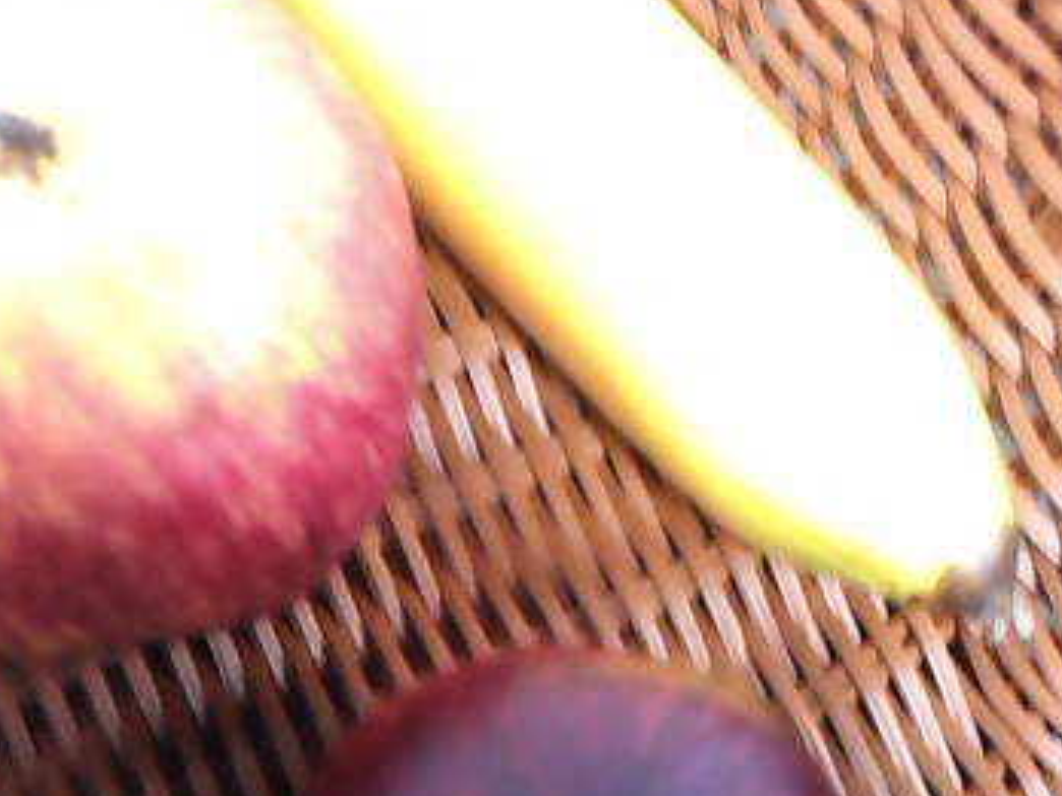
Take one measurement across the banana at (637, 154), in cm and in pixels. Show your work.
Physical size ~ 3.8 cm
Edge pixels: (490, 288), (730, 71)
Size in the image = sqrt((730 - 490)**2 + (288 - 71)**2) = 324 px
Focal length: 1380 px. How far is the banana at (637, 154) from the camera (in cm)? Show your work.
Distance = focal length * physical size / size in the image = 1380 * 3.8 / 324 = 16.2 cm
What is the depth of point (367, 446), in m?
0.14
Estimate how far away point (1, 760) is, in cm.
16.8
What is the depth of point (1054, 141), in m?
0.16
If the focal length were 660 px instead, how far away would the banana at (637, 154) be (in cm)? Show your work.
Distance = focal length * physical size / size in the image = 660 * 3.8 / 324 = 7.7 cm
